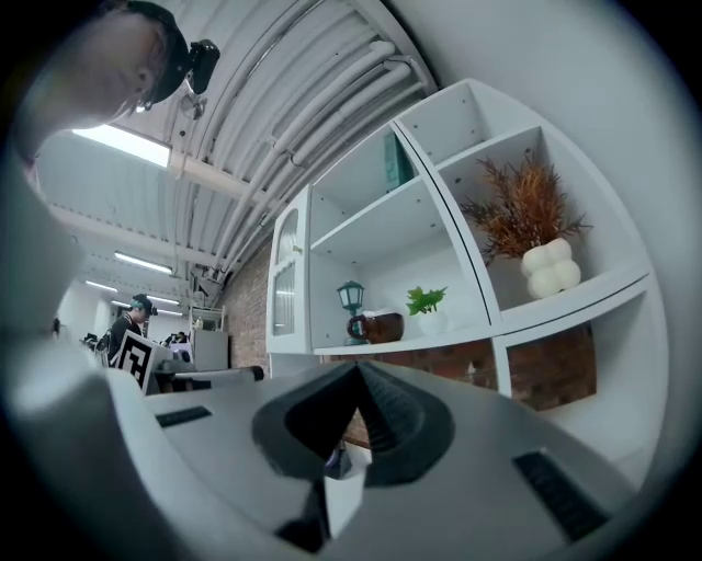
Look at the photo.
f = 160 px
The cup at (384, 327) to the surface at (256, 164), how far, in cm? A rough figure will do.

Looks like 198 centimeters.

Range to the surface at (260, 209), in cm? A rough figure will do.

Close to 147 centimeters.

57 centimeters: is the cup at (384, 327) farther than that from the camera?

No.

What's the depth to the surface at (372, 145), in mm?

495 millimeters from the camera.

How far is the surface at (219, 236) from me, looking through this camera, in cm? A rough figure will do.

I'd estimate 228 centimeters.

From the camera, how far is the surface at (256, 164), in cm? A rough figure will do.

It's roughly 138 centimeters from the lens.

